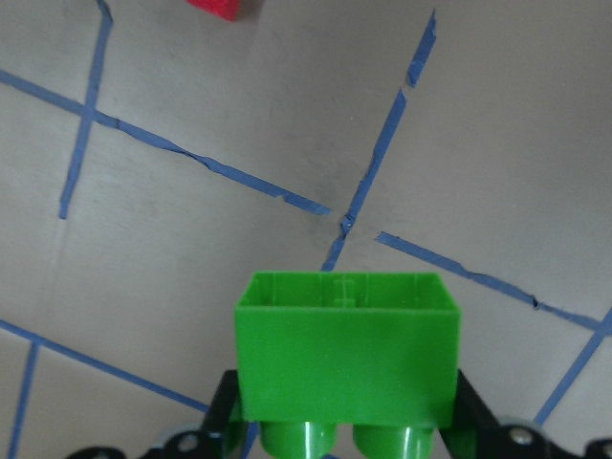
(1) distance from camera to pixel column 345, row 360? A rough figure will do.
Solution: 12 cm or so.
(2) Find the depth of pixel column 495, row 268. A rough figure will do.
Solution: About 40 cm.
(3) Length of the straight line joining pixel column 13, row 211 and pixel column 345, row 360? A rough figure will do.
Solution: Roughly 43 cm.
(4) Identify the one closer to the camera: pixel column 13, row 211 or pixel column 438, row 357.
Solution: Pixel column 438, row 357, by the look of it.
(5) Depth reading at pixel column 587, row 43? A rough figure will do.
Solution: Close to 33 cm.
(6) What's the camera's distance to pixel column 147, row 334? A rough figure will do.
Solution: 46 cm or so.
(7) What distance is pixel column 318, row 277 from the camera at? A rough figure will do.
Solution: It's about 15 cm away.
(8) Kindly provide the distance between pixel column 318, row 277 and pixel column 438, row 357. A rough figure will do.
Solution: ~5 cm
